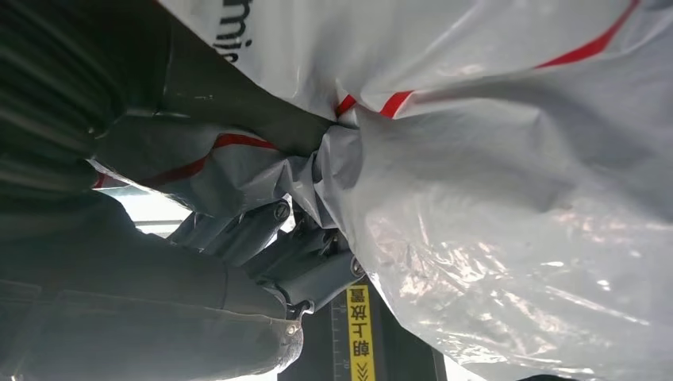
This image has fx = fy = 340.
distance from the surface at (356,294) to the surface at (316,347) (centimetres): 6
distance camera to the surface at (317,352) (centimetres): 30
depth of the surface at (352,332) (centimetres): 31
the surface at (316,347) depth (centimetres): 30
true distance the surface at (342,334) to the surface at (352,332) (centimetres): 1
the surface at (342,334) depth estimate (centimetres): 31
the surface at (356,294) distance from viewpoint (centimetres): 32
